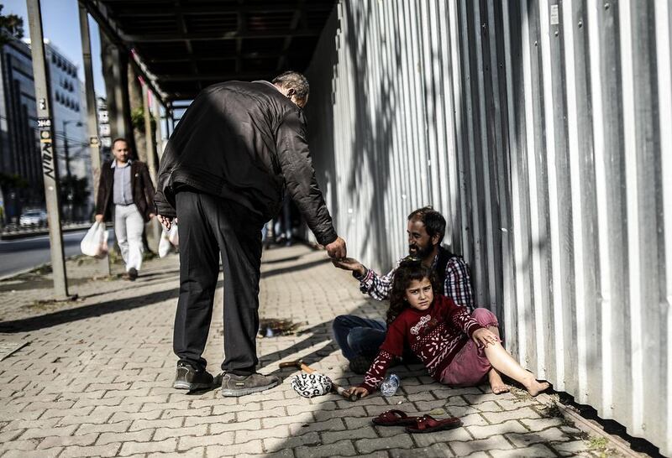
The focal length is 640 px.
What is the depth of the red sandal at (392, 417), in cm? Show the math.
Edges: (373, 418), (417, 417)
Real size ≈ 22.4 cm
Size in pixels = √((417 - 373)² + (418 - 417)²) = 44 px
Distance from the camera = focal length · real size / size in pixels = 640 · 22.4 / 44 = 325.8 cm
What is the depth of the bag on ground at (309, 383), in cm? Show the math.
Edges: (290, 385), (333, 385)
Real size ≈ 26.0 cm
Size in pixels = 333 - 290 = 43 px
Distance from the camera = focal length · real size / size in pixels = 640 · 26.0 / 43 = 387.0 cm
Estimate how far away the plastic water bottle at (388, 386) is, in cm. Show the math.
Edges: (390, 373), (390, 396)
Real size ≈ 13.6 cm
Size in pixels = 396 - 373 = 23 px
Distance from the camera = focal length · real size / size in pixels = 640 · 13.6 / 23 = 378.4 cm
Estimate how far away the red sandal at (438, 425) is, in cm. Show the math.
Edges: (407, 426), (462, 423)
Real size ≈ 27.5 cm
Size in pixels = √((462 - 407)² + (426 - 423)²) = 55 px
Distance from the camera = focal length · real size / size in pixels = 640 · 27.5 / 55 = 320.0 cm
